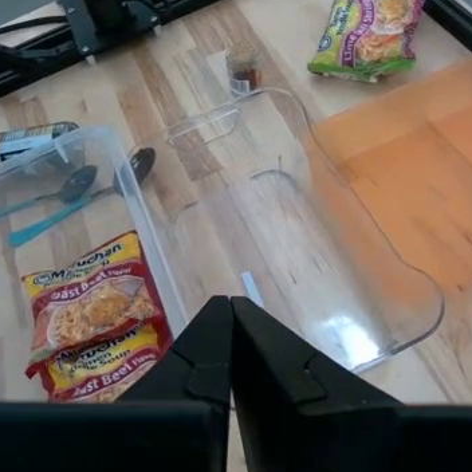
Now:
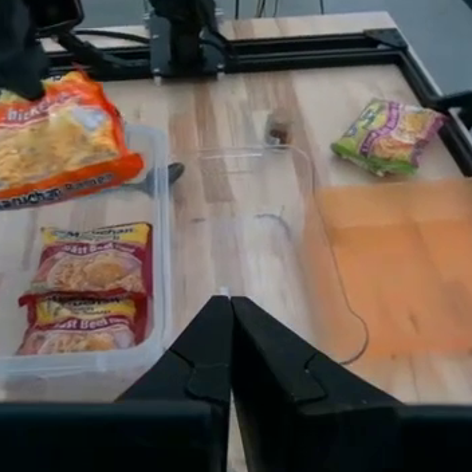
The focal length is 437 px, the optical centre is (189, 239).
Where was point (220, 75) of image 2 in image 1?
[157, 29]
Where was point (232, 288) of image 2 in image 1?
[254, 271]
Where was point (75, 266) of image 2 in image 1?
[73, 313]
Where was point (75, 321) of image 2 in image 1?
[95, 380]
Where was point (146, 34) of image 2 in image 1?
[60, 10]
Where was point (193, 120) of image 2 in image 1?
[145, 91]
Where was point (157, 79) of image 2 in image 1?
[90, 59]
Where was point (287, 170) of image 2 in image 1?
[271, 116]
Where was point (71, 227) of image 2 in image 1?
[56, 263]
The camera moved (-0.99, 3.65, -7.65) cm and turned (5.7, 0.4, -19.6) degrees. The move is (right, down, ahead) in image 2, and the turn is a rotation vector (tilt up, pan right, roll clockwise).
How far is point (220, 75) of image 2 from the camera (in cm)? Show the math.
Match in image 1: (157, 29)
Lens distortion: small
Without the rotation = (157, 29) rotated by (-5.7, -0.4, 19.6) degrees = (218, 80)
Shift in y = 80 - 75 = 5 px, too small to triangulate
Depth: about 75.6 cm
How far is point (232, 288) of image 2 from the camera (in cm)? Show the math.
Match in image 1: (254, 271)
Lens distortion: small
Without the rotation = (254, 271) rotated by (-5.7, -0.4, 19.6) degrees = (230, 334)
Shift in y = 334 - 288 = 46 px
Pixels from centre = 334 - 239 = 95 px
Depth = (focal length * move down - pixels from centre * move ahead) / shift = (437 * 3.65 - 95 * (-7.65)) / 46 = (1595.05 - (-726.75)) / 46 = 2321.8 / 46 = 50.5 cm
